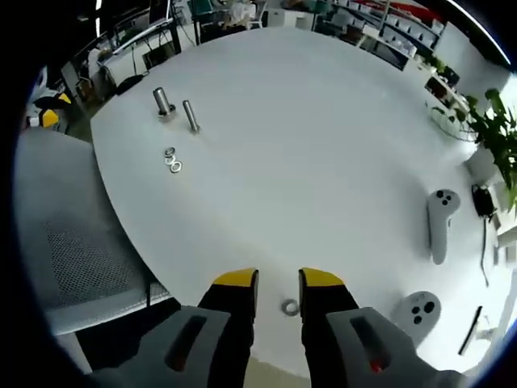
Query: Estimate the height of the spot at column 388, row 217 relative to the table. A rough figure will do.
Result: about 0 centimetres
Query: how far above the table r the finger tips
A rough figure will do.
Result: about 4 centimetres
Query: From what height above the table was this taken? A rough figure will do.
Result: about 18 centimetres
